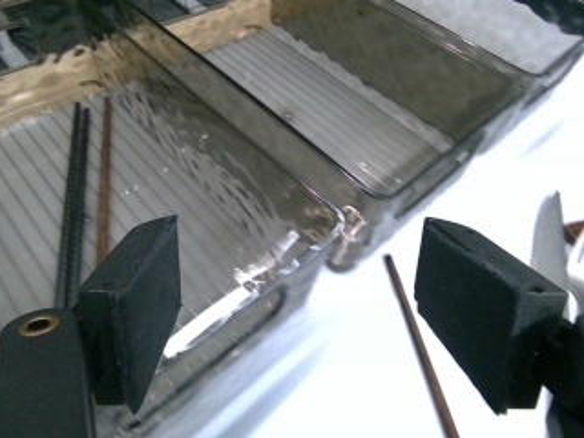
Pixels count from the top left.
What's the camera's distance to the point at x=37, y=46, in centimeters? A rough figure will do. 27 cm.
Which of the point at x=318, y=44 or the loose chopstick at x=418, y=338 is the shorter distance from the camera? The loose chopstick at x=418, y=338.
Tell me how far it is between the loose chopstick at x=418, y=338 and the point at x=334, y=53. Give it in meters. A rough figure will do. 0.26 m.
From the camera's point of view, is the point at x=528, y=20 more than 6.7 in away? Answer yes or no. Yes.
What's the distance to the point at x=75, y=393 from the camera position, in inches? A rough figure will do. 2 in.
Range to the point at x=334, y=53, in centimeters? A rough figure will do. 36 cm.
